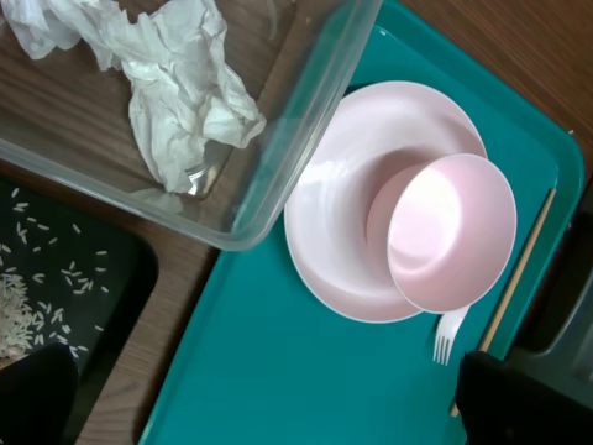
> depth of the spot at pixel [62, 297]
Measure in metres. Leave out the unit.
0.249
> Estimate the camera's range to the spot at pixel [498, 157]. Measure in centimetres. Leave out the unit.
37.4
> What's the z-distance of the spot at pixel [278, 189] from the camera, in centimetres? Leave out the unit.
19.7
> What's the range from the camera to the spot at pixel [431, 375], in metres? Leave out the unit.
0.386
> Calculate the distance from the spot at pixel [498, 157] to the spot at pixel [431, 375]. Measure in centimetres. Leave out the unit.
21.0
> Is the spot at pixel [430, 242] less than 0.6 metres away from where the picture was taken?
yes
